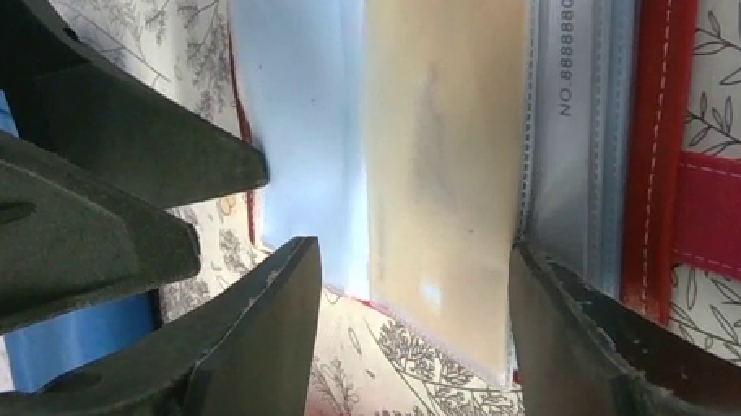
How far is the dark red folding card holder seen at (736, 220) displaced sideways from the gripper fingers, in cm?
5.7cm right, approximately.
